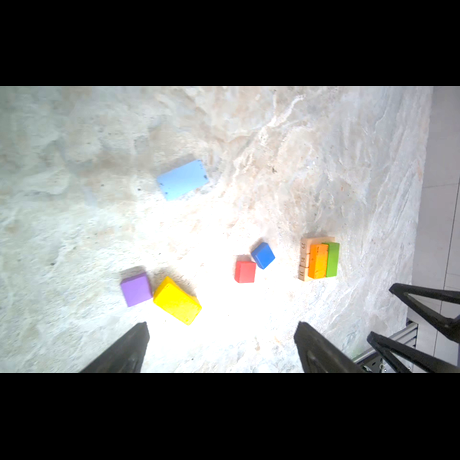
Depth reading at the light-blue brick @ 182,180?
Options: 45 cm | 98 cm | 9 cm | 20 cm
20 cm
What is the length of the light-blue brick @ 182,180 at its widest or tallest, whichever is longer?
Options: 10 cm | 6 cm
6 cm
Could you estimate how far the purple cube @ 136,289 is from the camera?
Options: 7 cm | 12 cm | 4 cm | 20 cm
20 cm
